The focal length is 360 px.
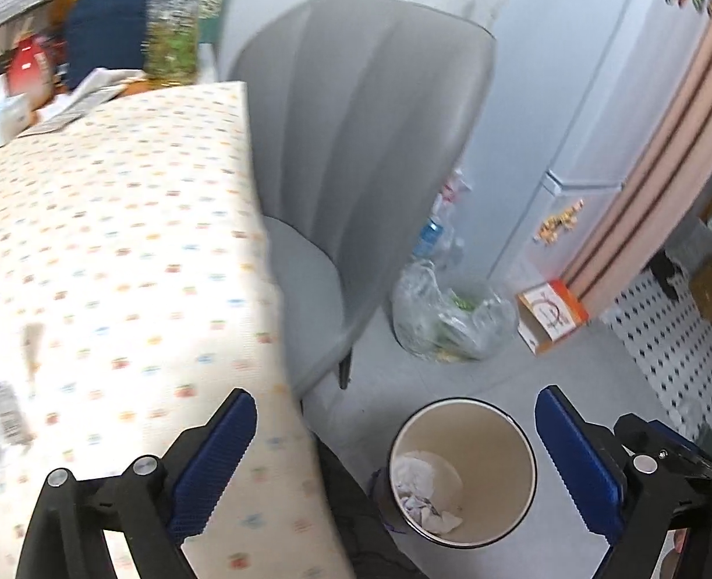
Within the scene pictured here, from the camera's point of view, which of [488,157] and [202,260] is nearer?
[202,260]

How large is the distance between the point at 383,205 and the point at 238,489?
41.6cm

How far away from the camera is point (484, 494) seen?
1.851 feet

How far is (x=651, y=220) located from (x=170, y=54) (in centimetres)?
132.8

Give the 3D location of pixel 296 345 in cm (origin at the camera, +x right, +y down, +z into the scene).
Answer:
(-9.1, 8.4, 53.5)

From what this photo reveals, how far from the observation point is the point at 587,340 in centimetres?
122.7

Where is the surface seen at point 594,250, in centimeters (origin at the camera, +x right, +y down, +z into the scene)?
(88.1, -15.0, 111.2)

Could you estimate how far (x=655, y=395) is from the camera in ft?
3.541

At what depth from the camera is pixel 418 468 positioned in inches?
25.54

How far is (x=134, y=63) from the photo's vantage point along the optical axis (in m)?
0.414

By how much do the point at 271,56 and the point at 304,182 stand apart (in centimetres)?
25.0

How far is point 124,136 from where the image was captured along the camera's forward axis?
315 mm

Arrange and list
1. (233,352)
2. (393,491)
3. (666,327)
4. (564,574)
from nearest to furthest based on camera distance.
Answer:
(233,352), (393,491), (564,574), (666,327)

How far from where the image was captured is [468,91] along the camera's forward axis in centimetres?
36.7

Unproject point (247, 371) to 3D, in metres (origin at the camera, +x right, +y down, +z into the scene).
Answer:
(-0.059, 0.043, 0.182)

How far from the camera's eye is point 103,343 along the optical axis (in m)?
0.171

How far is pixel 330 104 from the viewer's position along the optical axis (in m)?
0.547

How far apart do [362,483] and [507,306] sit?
59.4cm

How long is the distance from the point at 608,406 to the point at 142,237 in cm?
142.6

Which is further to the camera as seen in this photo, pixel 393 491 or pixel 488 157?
pixel 488 157

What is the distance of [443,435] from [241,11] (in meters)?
1.070

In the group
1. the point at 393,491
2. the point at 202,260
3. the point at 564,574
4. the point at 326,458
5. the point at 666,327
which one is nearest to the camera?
the point at 202,260

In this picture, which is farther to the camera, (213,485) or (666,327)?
(666,327)
